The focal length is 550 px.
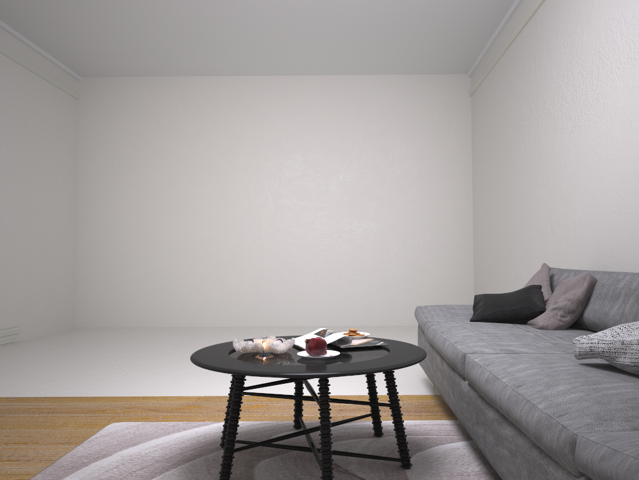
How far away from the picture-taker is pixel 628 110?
3.18m

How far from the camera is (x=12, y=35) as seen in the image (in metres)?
5.73

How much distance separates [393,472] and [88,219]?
6174mm

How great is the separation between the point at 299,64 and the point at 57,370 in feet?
14.3

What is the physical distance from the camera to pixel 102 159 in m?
7.10

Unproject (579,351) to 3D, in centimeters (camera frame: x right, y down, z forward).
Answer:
(79, 37, 182)

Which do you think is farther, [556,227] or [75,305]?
[75,305]

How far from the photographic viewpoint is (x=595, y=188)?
362 centimetres

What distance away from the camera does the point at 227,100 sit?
7123mm

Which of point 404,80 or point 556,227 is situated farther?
point 404,80

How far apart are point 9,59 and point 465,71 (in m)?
5.17

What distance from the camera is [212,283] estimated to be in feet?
23.1

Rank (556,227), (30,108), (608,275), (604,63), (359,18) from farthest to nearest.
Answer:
(30,108) > (359,18) > (556,227) > (604,63) > (608,275)

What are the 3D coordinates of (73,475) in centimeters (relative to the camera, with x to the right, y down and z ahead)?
(-100, 88, 207)

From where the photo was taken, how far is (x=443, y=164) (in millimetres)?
7081

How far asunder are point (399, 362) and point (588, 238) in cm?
232

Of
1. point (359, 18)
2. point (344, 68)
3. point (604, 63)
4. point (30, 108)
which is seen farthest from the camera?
point (344, 68)

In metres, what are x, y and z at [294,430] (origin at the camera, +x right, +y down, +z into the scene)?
(-0.22, 0.89, 2.60)

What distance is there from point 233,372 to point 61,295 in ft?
18.8

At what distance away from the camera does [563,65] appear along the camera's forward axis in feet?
13.5

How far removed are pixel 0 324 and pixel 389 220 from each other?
443 cm

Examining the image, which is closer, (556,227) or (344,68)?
(556,227)

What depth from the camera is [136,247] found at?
706 centimetres
